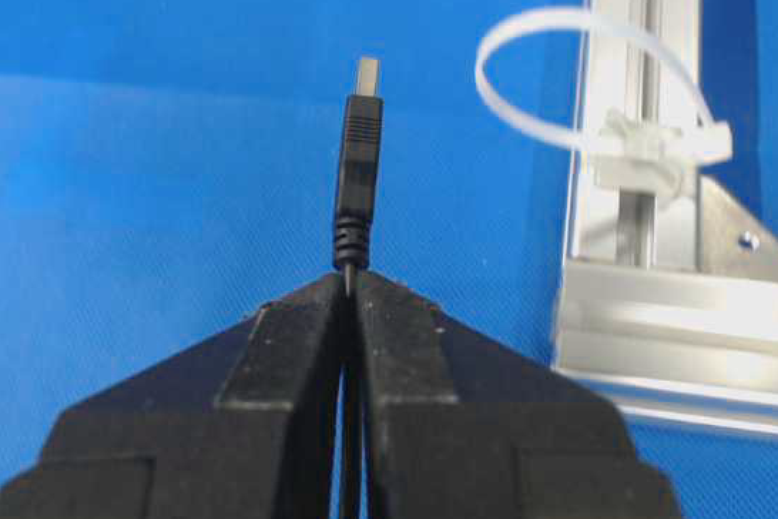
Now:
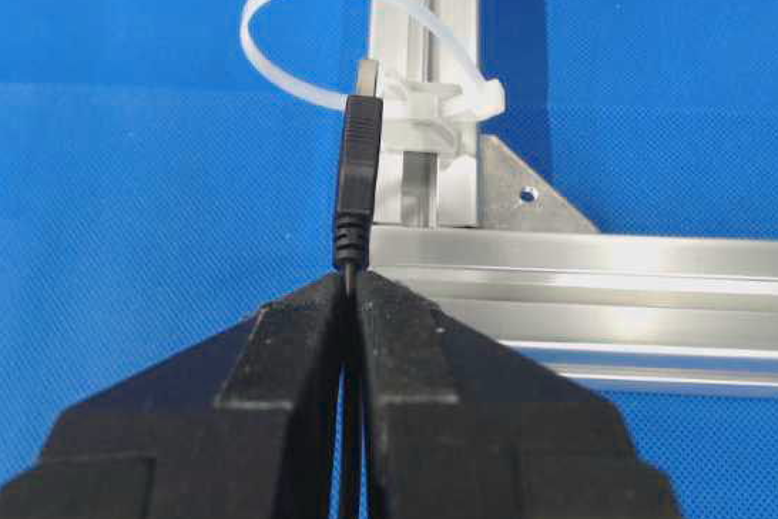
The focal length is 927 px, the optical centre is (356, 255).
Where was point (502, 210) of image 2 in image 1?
[720, 255]
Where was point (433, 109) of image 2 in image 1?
[654, 149]
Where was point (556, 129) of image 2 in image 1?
[767, 173]
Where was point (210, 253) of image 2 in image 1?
[406, 272]
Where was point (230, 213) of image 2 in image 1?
[427, 234]
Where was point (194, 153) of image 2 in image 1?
[394, 172]
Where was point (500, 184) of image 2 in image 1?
[719, 229]
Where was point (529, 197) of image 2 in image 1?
[749, 244]
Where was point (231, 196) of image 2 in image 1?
[429, 217]
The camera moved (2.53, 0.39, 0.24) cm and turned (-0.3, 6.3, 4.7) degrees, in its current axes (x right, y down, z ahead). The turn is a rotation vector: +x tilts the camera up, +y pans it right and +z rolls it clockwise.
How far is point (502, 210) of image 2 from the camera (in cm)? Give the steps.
In image 1: (720, 255)
Lens distortion: small
Without the rotation = (720, 255) rotated by (0.3, -6.3, -4.7) degrees = (606, 226)
Disparity in x = 606 - 502 = 104 px
Pixels from centre = 606 - 356 = 250 px
Depth = (focal length * move right - pixels from centre * move ahead) / disparity = (927 * 2.53 - 250 * 0.24) / 104 = (2345.31 - 60) / 104 = 2285.31 / 104 = 22.0 cm
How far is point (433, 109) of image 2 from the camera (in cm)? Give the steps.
In image 1: (654, 149)
Lens distortion: small
Without the rotation = (654, 149) rotated by (0.3, -6.3, -4.7) degrees = (536, 128)
Disparity in x = 536 - 433 = 103 px
Pixels from centre = 536 - 356 = 180 px
Depth = (focal length * move right - pixels from centre * move ahead) / disparity = (927 * 2.53 - 180 * 0.24) / 103 = (2345.31 - 43.2) / 103 = 2302.11 / 103 = 22.4 cm
